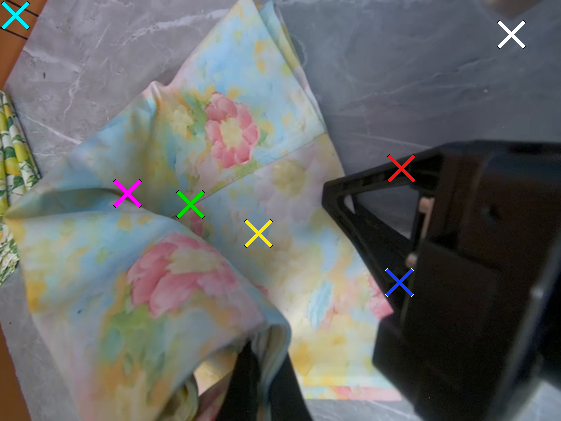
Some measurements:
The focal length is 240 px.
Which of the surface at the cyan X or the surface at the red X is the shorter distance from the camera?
surface at the red X
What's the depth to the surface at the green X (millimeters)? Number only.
183
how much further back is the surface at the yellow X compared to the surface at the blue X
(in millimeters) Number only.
68
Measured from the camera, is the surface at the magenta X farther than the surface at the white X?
yes
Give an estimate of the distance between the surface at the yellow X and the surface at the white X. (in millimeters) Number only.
165
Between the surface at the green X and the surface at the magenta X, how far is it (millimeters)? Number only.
45
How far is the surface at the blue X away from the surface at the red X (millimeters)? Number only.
41
